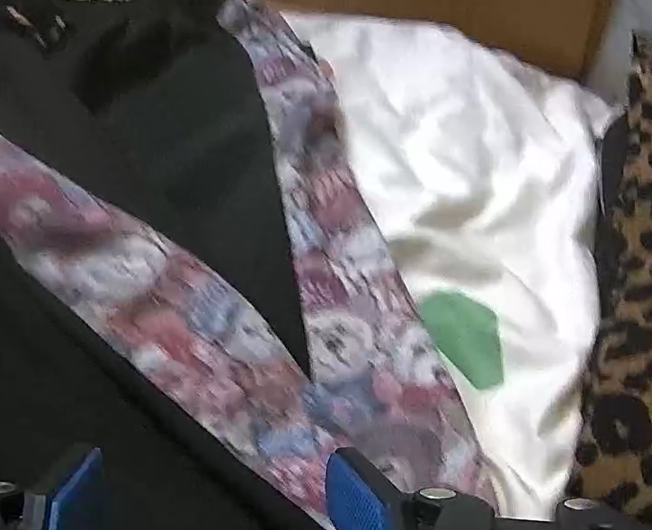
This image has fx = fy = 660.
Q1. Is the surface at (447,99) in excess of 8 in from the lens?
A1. yes

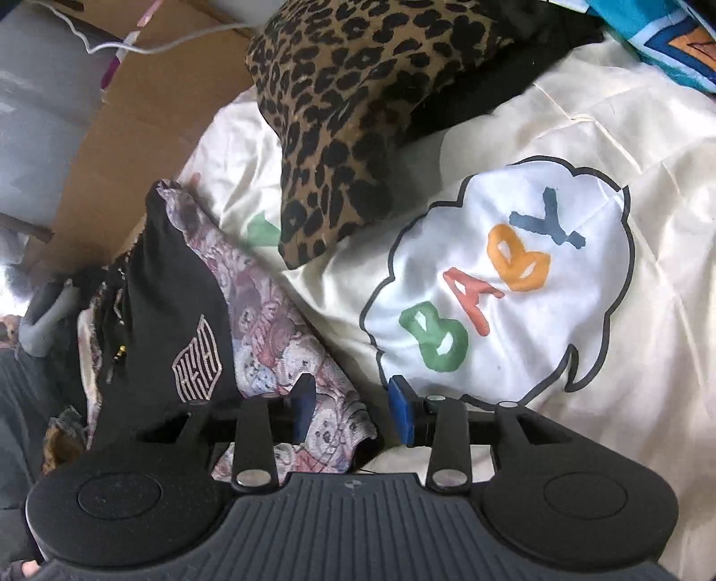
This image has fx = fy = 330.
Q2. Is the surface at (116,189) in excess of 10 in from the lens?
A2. yes

